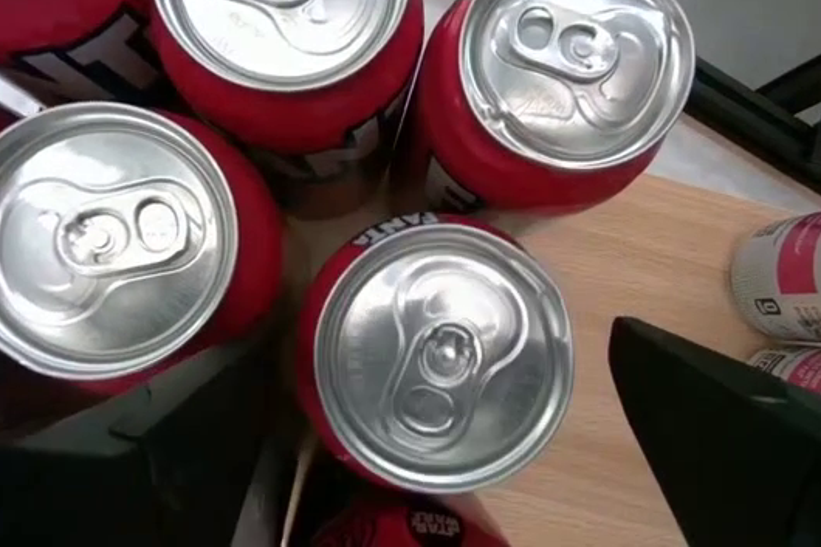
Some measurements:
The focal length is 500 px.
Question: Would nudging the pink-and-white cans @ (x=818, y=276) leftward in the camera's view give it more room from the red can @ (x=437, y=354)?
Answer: no

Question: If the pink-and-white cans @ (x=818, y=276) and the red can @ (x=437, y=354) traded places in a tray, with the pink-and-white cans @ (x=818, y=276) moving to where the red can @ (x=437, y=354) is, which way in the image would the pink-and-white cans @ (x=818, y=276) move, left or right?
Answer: left

